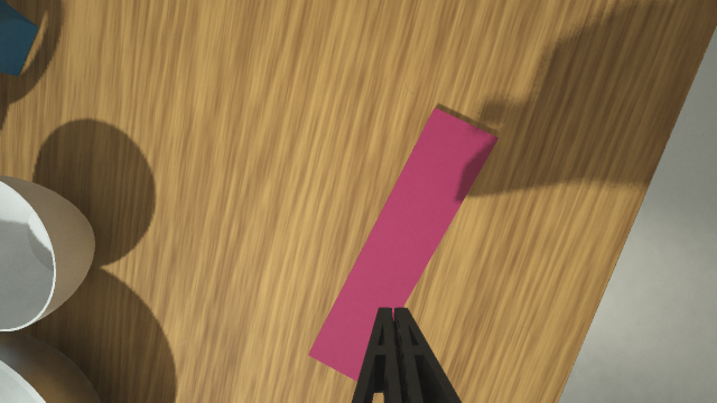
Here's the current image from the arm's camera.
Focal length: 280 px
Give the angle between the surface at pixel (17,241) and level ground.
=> 45°
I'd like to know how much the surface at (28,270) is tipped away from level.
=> 47°
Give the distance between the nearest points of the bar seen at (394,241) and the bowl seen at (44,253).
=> 132 millimetres
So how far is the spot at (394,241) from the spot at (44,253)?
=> 218 millimetres
